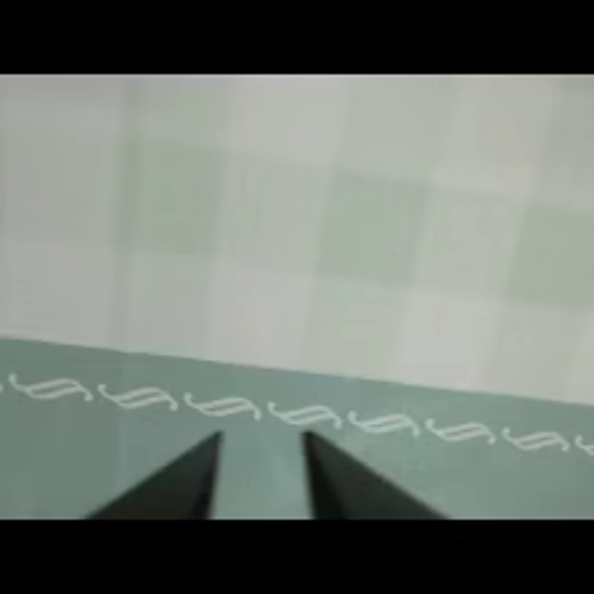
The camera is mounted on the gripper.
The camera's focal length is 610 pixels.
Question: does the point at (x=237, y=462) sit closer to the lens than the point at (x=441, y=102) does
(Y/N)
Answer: N.

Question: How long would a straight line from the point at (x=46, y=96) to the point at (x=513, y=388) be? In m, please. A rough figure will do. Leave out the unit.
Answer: 0.23

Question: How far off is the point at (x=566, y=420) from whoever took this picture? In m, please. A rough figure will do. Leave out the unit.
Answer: 0.29

